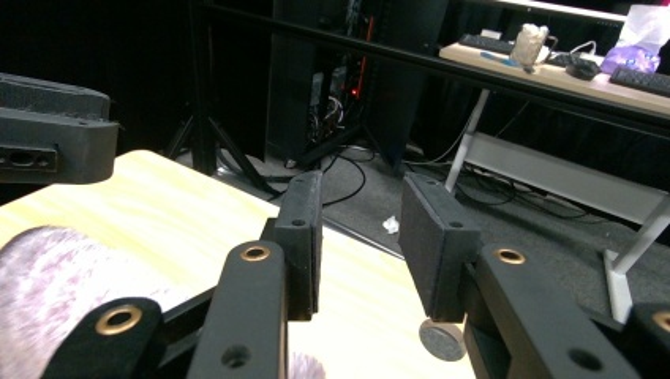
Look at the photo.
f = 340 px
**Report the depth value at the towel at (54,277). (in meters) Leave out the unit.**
0.133

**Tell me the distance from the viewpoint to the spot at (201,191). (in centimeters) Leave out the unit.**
50.9

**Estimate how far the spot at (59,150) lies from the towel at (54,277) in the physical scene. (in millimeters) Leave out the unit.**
51

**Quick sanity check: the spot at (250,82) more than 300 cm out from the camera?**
no

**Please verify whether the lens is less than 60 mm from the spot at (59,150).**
no

